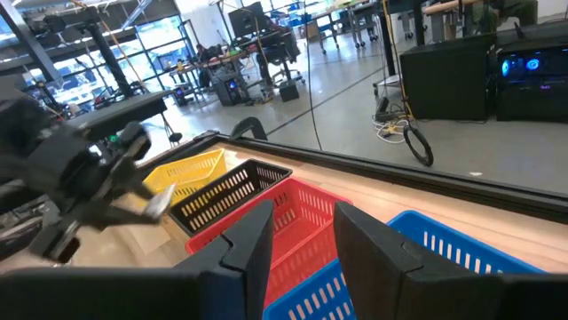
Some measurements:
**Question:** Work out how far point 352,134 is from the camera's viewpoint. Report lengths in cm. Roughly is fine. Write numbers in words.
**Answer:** two hundred fifty-eight centimetres

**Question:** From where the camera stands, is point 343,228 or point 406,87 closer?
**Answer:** point 343,228

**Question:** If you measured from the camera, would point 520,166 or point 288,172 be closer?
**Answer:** point 288,172

